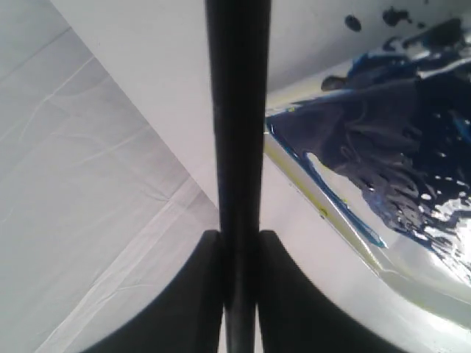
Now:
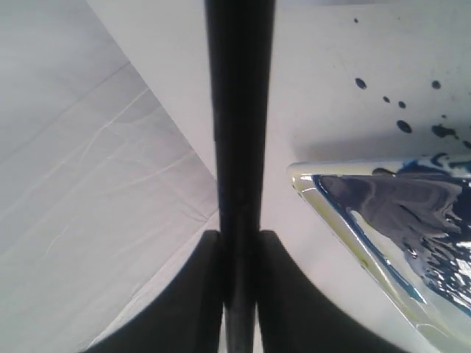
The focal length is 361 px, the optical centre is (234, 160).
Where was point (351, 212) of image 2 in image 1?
[306, 155]
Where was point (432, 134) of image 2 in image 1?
[383, 24]
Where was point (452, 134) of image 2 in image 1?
[405, 18]
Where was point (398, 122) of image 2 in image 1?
[346, 20]
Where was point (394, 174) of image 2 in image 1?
[345, 83]
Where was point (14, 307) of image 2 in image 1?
out of view
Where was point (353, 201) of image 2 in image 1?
[307, 140]
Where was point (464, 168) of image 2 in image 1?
[420, 43]
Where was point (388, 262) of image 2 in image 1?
[347, 207]
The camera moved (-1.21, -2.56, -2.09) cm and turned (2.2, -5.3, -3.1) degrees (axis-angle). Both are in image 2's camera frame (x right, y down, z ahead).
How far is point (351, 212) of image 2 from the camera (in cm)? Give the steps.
In image 1: (306, 155)
Lens distortion: small
Without the rotation = (306, 155) rotated by (-2.2, 5.3, 3.1) degrees = (341, 174)
Parallax in y = 174 − 212 = -38 px
Pixels from centre = 174 − 160 = 14 px
Depth = (focal length × move down − pixels from centre × move ahead) ÷ parallax = (361 × (-2.56) − 14 × (-2.09)) ÷ (-38) = (-924.16 − (-29.26)) ÷ (-38) = -894.9 ÷ (-38) = 23.6 cm
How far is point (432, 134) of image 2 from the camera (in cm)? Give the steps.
In image 1: (383, 24)
Lens distortion: small
Without the rotation = (383, 24) rotated by (-2.2, 5.3, 3.1) degrees = (429, 43)
Parallax in y = 43 − 134 = -91 px
Pixels from centre = 43 − 160 = -117 px
Depth = (focal length × move down − pixels from centre × move ahead) ÷ parallax = (361 × (-2.56) − (-117) × (-2.09)) ÷ (-91) = (-924.16 − 244.53) ÷ (-91) = -1168.69 ÷ (-91) = 12.8 cm
